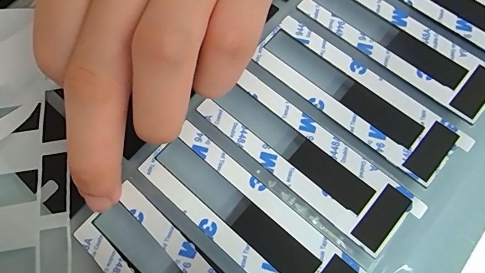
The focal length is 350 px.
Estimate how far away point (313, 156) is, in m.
0.132
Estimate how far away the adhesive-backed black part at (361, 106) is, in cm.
14.1
